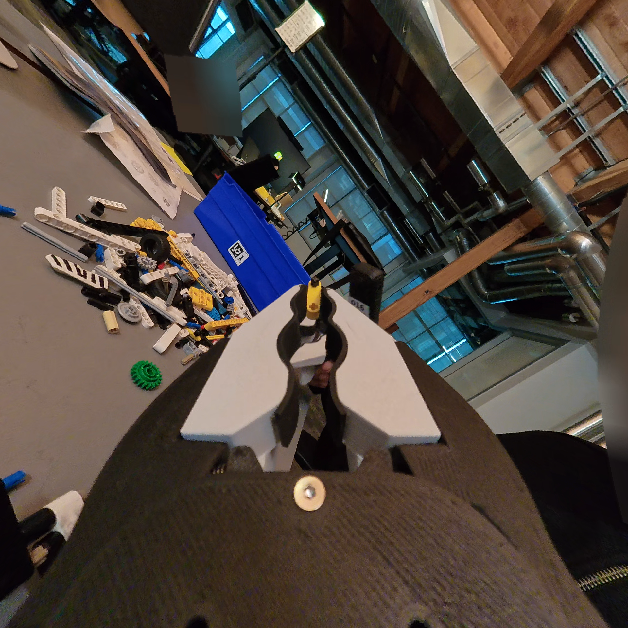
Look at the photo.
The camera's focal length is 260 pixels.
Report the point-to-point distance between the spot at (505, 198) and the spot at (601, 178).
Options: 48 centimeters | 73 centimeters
73 centimeters
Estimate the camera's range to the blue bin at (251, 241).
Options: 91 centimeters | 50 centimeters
50 centimeters
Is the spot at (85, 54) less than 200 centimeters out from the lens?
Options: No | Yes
No
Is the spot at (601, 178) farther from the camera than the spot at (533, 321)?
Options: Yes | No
No
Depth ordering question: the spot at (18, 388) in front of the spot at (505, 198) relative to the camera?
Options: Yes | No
Yes
